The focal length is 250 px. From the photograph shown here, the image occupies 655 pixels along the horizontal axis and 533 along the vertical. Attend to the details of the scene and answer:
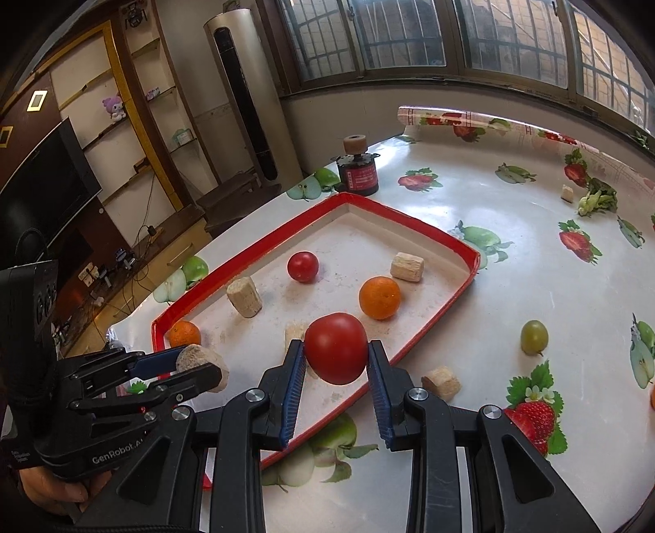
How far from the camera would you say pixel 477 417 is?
0.210 ft

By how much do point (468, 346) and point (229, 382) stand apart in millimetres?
208

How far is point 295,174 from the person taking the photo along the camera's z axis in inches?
77.07

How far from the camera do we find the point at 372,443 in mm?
148

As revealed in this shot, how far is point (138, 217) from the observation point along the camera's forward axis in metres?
1.499

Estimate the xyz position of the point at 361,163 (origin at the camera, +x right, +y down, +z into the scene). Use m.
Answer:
(0.039, -0.171, 0.332)

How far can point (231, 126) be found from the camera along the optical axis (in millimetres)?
1688

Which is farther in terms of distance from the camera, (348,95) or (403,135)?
(348,95)

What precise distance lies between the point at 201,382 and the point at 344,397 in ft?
0.341

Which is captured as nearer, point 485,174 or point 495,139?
point 485,174

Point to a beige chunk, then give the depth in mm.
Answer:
[441, 382], 146 mm

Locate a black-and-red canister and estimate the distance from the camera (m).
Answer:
(358,172), 0.339 m

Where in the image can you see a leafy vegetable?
(597, 201)

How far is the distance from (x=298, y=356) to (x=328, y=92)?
1.842m

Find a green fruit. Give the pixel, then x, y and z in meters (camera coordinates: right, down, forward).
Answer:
(534, 337), at (0.156, 0.043, 0.148)

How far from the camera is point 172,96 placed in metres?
1.211

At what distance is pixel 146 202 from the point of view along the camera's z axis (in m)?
1.499

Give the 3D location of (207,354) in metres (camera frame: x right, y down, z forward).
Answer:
(-0.092, 0.052, 0.162)

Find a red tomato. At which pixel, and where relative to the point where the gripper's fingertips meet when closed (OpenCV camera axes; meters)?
[336,348], offset (0.000, -0.007, -0.019)

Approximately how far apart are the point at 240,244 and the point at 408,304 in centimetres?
23.8

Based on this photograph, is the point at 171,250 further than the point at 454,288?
Yes

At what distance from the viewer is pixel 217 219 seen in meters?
1.136
